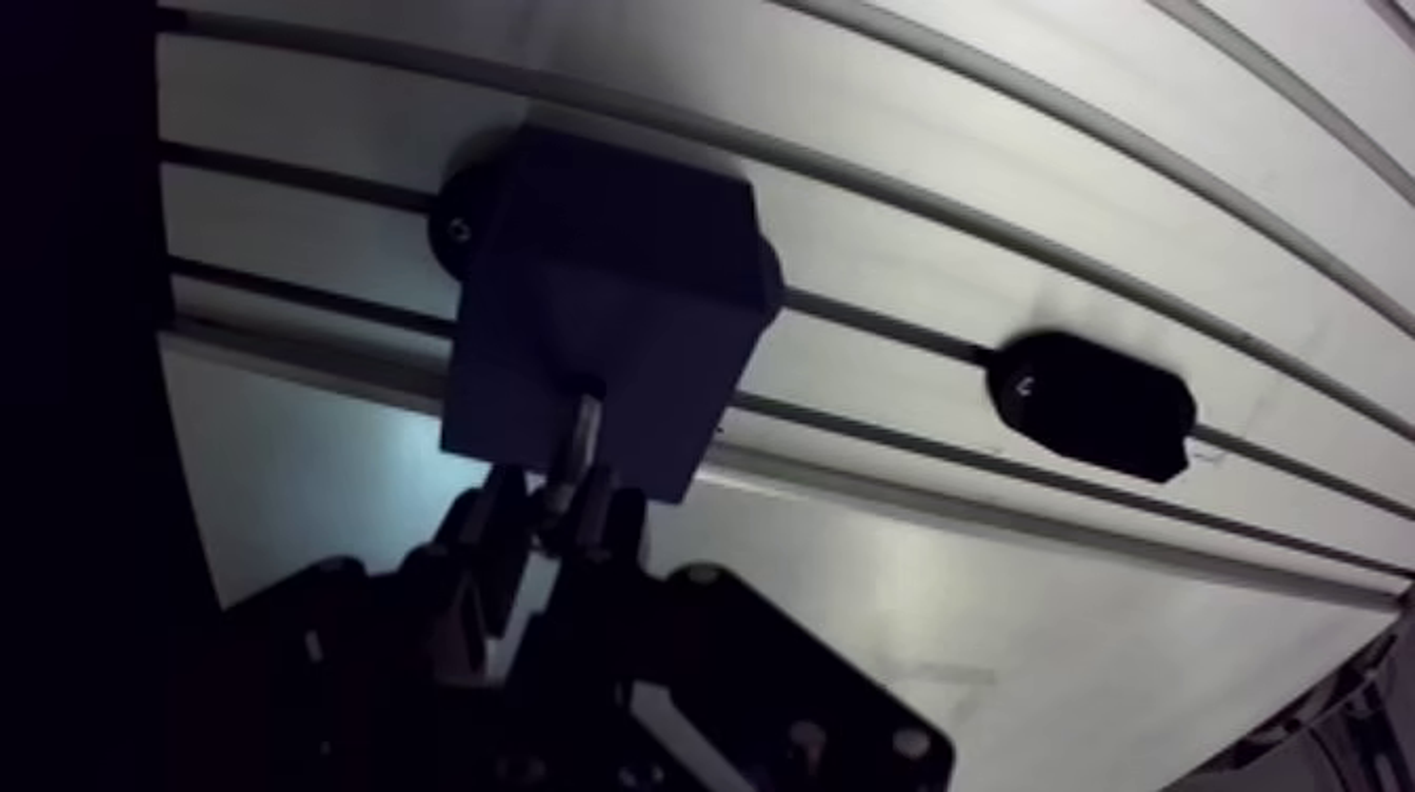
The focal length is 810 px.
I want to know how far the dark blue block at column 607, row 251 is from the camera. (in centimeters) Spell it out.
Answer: Twenty centimetres
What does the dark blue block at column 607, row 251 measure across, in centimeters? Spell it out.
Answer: Seven centimetres
